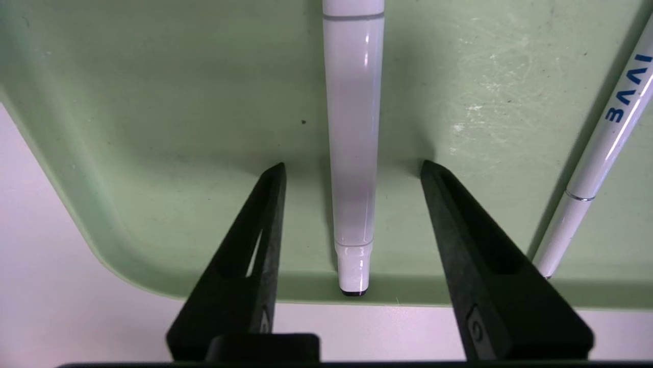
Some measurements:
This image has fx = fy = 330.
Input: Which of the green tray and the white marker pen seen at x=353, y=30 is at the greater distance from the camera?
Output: the green tray
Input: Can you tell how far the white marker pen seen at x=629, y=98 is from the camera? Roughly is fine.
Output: approx. 10 cm
